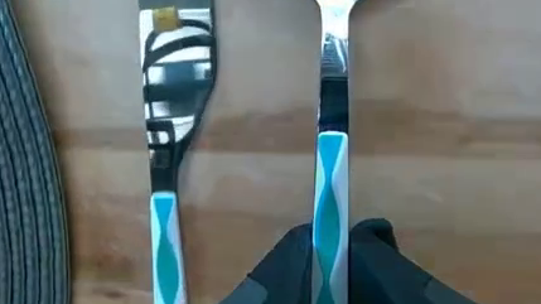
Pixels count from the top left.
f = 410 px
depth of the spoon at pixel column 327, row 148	3.5 inches
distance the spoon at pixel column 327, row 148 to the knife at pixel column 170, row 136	1.7 inches
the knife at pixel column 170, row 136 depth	4.3 inches
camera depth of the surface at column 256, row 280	2.8 inches
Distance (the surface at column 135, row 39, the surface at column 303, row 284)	3.0 inches
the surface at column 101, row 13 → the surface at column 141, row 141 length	1.3 inches
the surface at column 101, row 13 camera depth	4.3 inches
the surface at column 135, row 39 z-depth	4.2 inches
